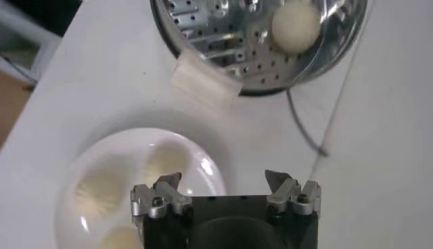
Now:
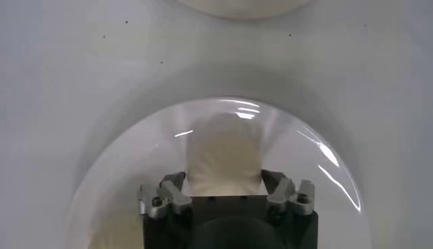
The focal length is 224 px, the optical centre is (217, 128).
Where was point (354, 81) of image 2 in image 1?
[251, 150]
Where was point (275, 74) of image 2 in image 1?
[211, 131]
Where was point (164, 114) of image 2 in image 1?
[145, 130]
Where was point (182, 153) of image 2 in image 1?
[146, 153]
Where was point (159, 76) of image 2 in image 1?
[150, 108]
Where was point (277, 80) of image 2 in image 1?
[211, 134]
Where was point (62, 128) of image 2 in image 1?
[85, 114]
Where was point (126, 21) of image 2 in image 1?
[145, 73]
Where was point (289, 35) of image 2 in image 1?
[227, 114]
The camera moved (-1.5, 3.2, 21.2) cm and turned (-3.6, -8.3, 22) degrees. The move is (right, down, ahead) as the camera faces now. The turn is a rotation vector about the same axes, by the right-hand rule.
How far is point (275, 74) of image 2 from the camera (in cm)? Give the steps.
In image 1: (211, 131)
Lens distortion: small
Corrected for the turn = (211, 131) rotated by (3.6, 8.3, -22) degrees = (242, 113)
Parallax in y = 113 - 74 = 39 px
Pixels from centre = 113 - 128 = -15 px
Depth = (focal length × move down - pixels from centre × move ahead) / parallax = (224 × 3.2 - (-15) × 21.2) / 39 = (716.8 - (-318)) / 39 = 1034.8 / 39 = 26.5 cm
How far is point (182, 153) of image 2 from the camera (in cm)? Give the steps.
In image 1: (146, 153)
Lens distortion: small
Corrected for the turn = (146, 153) rotated by (3.6, 8.3, -22) degrees = (191, 156)
Parallax in x = 191 - 182 = 9 px, too small to triangulate
Estimated depth ≈ 24.2 cm
